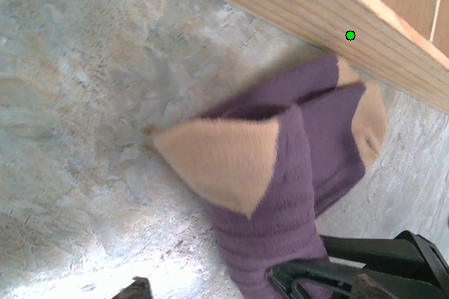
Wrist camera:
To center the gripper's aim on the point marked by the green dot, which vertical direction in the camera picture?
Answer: Up.
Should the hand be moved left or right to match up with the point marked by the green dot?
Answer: Right.
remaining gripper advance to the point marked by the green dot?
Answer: Approx. 101 mm.
